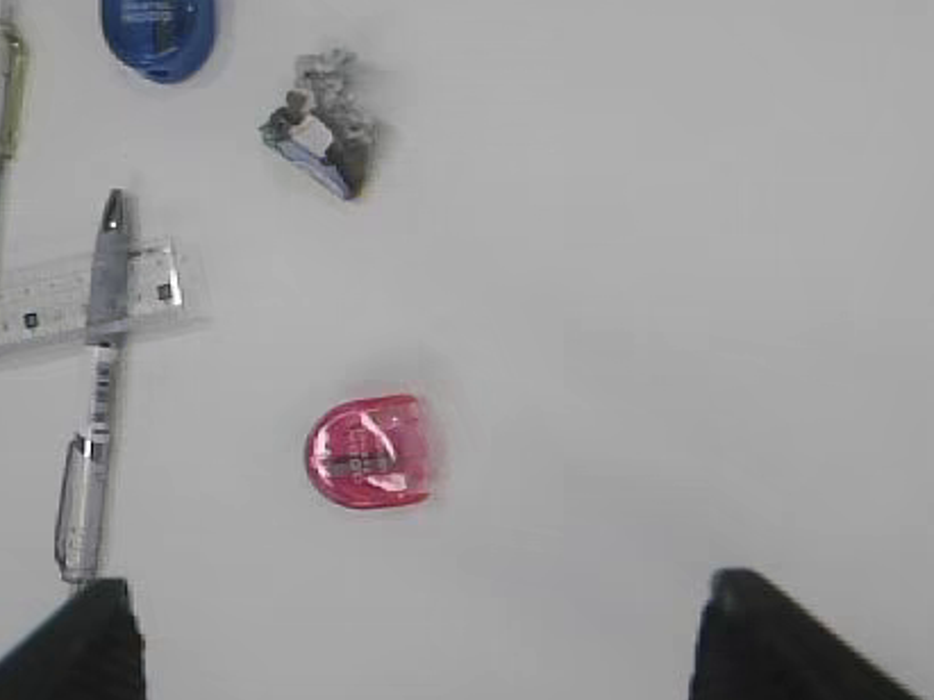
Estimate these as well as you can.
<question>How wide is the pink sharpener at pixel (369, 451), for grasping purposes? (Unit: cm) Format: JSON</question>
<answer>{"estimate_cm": 4.0}</answer>
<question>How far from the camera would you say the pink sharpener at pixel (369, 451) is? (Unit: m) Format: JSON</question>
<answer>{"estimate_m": 0.366}</answer>
